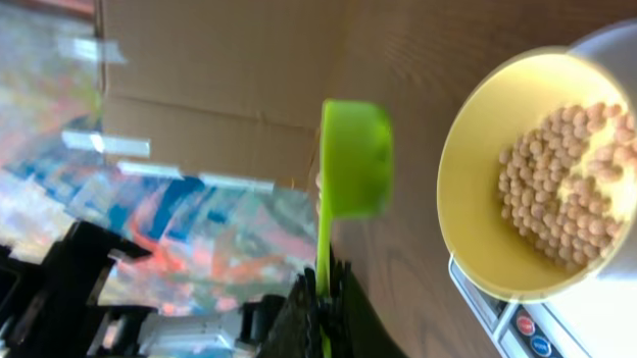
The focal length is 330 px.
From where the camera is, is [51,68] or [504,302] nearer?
[504,302]

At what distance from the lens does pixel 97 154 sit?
0.933 m

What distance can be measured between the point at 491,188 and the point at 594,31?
125 mm

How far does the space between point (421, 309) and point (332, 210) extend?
308mm

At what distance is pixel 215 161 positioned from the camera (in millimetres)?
983

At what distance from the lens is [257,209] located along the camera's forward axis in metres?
1.081

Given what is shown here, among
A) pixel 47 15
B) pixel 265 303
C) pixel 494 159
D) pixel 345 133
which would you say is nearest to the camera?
pixel 345 133

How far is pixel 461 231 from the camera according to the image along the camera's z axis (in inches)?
8.09

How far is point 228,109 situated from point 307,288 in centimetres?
88.7

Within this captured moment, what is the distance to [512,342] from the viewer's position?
224mm

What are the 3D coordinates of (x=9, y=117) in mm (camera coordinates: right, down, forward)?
(-820, -163, 866)

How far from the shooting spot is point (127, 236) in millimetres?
1061

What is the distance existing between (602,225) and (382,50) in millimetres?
498

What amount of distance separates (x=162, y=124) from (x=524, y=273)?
3.071 ft

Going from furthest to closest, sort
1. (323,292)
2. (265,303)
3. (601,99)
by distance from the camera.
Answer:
(265,303)
(601,99)
(323,292)

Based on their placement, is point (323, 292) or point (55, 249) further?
point (55, 249)

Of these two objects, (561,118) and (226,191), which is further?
(226,191)

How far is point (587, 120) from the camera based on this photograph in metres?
0.166

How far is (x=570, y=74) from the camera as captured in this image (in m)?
0.155

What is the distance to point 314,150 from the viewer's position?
39.51 inches

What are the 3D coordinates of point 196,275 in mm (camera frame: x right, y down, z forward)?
(-434, 345, 1174)

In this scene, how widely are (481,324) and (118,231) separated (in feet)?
3.594

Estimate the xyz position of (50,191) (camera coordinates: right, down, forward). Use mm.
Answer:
(-790, 36, 961)
